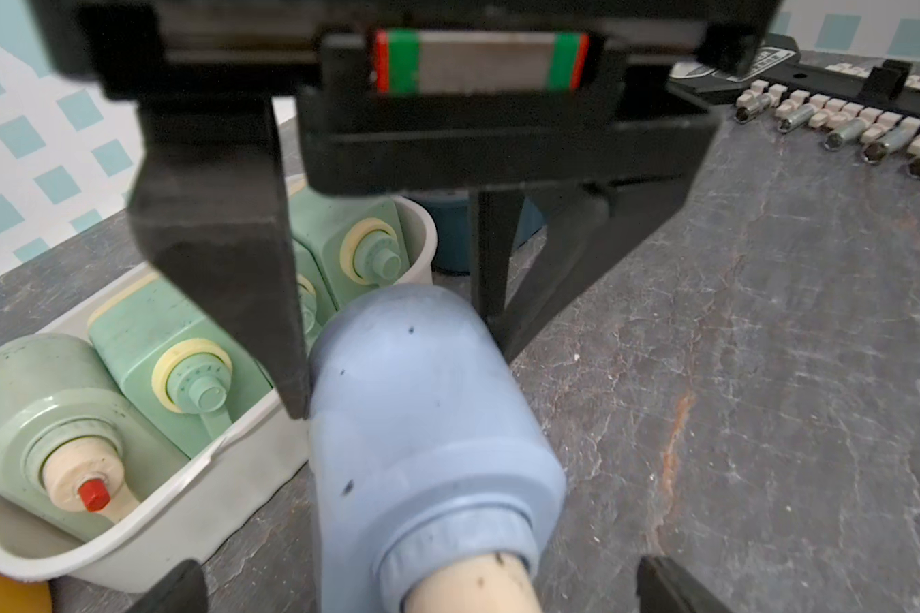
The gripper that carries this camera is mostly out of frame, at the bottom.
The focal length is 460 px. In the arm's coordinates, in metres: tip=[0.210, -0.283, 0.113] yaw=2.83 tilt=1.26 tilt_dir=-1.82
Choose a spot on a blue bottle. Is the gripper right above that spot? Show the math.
Blue bottle: at (414, 443)
Where the gripper would land: (415, 589)
Error right in the image ≈ 0.006 m
Error up in the image ≈ 0.015 m
Image right, in the arm's axes = (cos(yaw), sin(yaw)) = (cos(2.83), sin(2.83)) = (-0.952, 0.307)
Image up, in the arm's axes = (-sin(yaw), cos(yaw)) = (-0.307, -0.952)
Move = error right * image right + error up * image up = 0.006 * (-0.952, 0.307) + 0.015 * (-0.307, -0.952) = (-0.010, -0.012) m
New position = tip + move = (0.210, -0.283) + (-0.010, -0.012) = (0.200, -0.295) m
Distance to move = sqrt((-0.010)^2 + (-0.012)^2) = 0.016 m
Lined up (within 0.02 m)? 0.016 < 0.02, so yes
